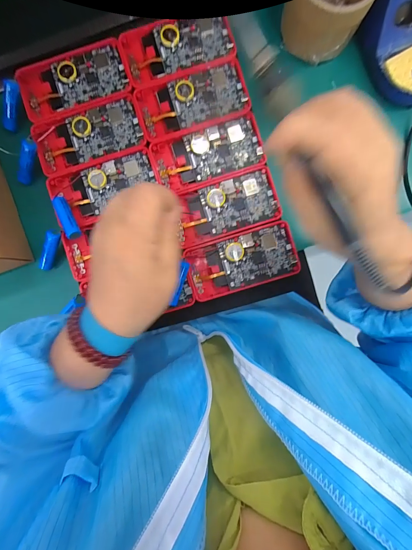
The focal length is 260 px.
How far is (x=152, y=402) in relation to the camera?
227mm

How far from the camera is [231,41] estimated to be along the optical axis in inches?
11.55

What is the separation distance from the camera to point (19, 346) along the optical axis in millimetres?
203

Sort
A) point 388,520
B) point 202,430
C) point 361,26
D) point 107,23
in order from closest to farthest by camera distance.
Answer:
point 388,520
point 202,430
point 361,26
point 107,23

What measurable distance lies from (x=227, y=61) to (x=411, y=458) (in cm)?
39.0

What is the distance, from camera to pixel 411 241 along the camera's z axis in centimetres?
20.6

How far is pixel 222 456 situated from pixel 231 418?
0.026m

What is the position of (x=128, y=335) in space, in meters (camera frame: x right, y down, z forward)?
(-0.060, 0.046, 0.201)

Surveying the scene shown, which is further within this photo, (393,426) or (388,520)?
(393,426)

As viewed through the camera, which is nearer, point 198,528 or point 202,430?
point 198,528

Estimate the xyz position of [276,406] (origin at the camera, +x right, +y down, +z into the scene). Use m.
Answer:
(0.047, 0.087, 0.173)

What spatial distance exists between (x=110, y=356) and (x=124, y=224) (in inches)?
4.10

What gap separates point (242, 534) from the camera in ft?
0.492

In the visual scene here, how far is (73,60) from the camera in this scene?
0.296 metres

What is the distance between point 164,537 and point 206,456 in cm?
4.4

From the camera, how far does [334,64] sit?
0.308 meters

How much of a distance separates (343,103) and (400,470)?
201 millimetres

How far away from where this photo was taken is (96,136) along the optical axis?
0.298 m

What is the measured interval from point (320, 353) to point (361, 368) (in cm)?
3.1

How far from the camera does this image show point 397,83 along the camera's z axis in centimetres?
28.9

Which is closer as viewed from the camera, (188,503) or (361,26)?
(188,503)

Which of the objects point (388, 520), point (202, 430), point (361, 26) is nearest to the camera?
point (388, 520)

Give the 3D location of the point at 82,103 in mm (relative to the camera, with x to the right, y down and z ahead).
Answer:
(-142, -196, 300)
